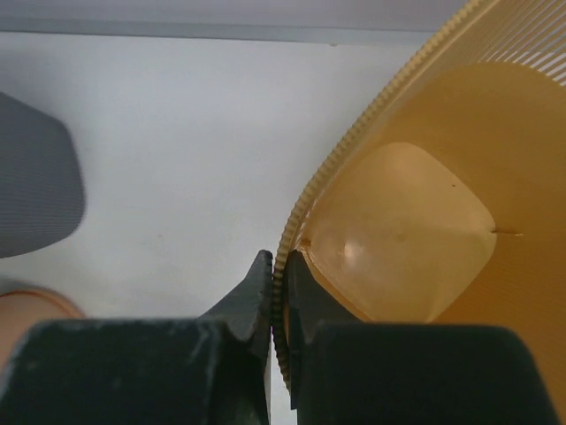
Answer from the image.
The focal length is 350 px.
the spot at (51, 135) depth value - 0.462 m
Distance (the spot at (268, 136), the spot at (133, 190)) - 0.210 m
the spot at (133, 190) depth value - 0.494 m
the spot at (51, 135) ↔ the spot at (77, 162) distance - 0.054 m
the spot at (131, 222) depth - 0.492 m
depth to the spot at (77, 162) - 0.507 m
